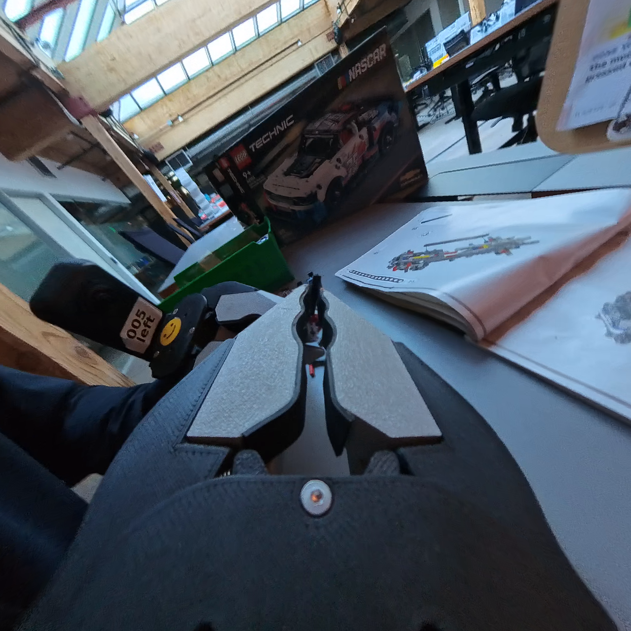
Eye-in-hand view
Operator: Check whether the distance from the camera to the black pin at x=315, y=282 is below 7 inches. True or false?
Robot: True.
Operator: Estimate depth: the green bin at x=245, y=263. A rough figure will do. Reply in plain English.
Robot: The camera is 19 inches from the green bin at x=245, y=263.
Operator: camera to point x=222, y=373 distance pls
A rough figure will do. Reply in plain English.
Robot: I'd estimate 3 inches.
Operator: Please report the distance between the lens and the open booklet at x=478, y=273. A rough figure will do. Reply in plain English.
Robot: I'd estimate 9 inches.
Operator: How far does point x=372, y=44 lie from the point of view of this shot? A rough figure will do. Reply in plain English.
Robot: That's 18 inches.
Operator: need distance the open booklet at x=478, y=273 to point x=372, y=44
A rough figure will do. Reply in plain English.
Robot: They're about 20 inches apart.
Operator: What is the depth value of point x=346, y=299? A rough figure will do. Reply in plain English.
Robot: Depth: 14 inches.
Operator: Measure the green bin at x=245, y=263 to the black pin at x=315, y=282, straight line. A rough figure will do. Reply in plain English.
Robot: About 15 inches.
